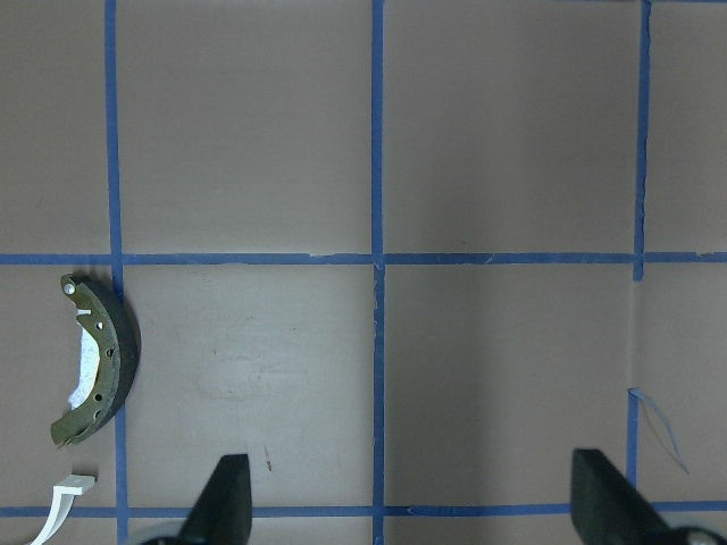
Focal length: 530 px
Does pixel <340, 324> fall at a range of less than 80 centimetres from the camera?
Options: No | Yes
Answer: Yes
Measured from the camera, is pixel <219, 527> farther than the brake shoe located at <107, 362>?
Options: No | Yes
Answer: No
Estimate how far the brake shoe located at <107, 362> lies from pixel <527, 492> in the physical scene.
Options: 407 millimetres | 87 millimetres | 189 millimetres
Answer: 407 millimetres
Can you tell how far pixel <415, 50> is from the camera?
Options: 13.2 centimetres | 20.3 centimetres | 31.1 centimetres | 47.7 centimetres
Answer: 47.7 centimetres
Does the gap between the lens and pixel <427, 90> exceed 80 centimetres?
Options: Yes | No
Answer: No
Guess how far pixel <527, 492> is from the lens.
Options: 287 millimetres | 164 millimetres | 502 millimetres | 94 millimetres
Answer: 502 millimetres
